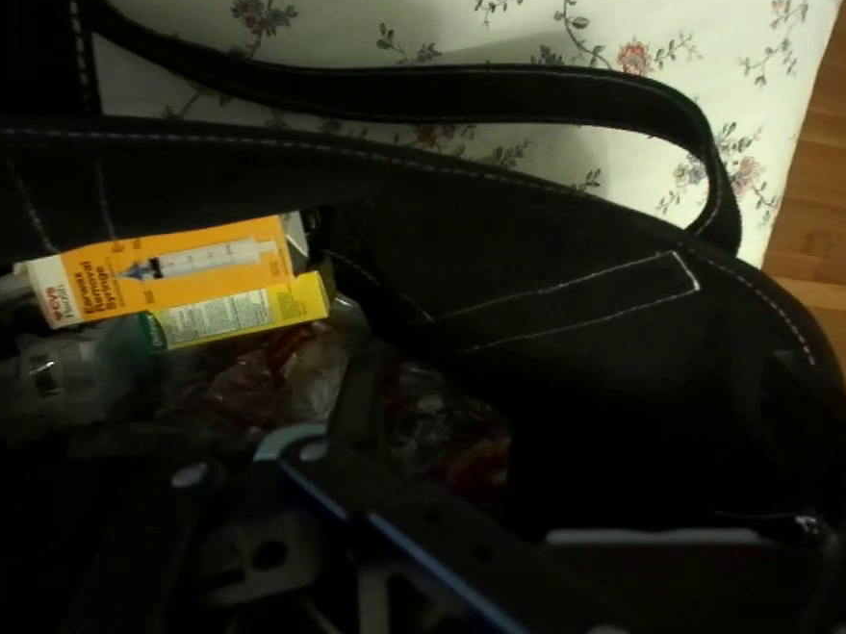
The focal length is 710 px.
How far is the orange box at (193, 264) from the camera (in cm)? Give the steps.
Physical size ≈ 13.4 cm
Edges: (36, 293), (288, 247)
Size in pixels = √((288 - 36)² + (293 - 247)²) = 256 px
Depth = focal length · physical size / size in pixels = 710 · 13.4 / 256 = 37.2 cm
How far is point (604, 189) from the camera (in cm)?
52.1
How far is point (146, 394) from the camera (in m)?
0.43
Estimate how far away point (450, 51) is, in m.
0.44
